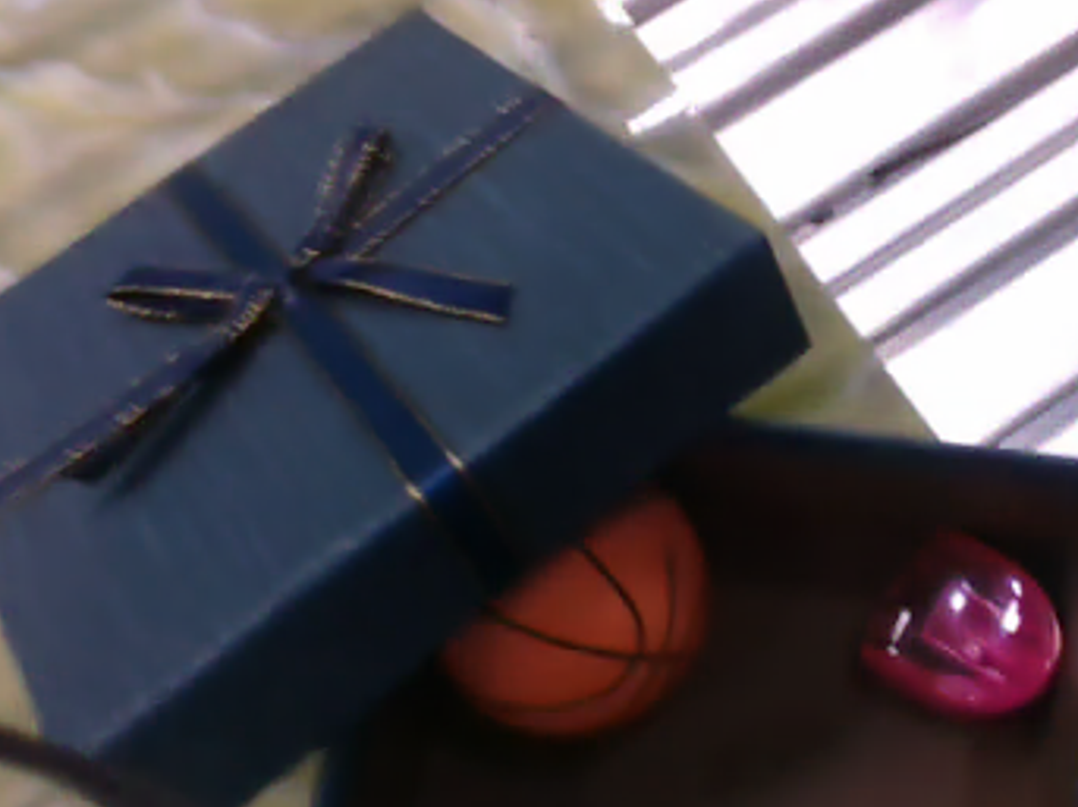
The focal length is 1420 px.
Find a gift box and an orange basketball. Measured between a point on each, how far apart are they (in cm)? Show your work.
Gift box: at (341, 378), depth ≈ 26.9 cm
Orange basketball: at (573, 654), depth ≈ 28.0 cm
Gap across the image ≈ 6.9 cm
Depth gap = 28.0 - 26.9 = 1.1 cm
Straight-line distance = sqrt(gap across the image^2 + depth gap^2) = sqrt(6.9^2 + 1.1^2) = 7.0 cm
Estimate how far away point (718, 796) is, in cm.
32.7
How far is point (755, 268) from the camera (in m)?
0.259
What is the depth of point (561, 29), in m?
0.388
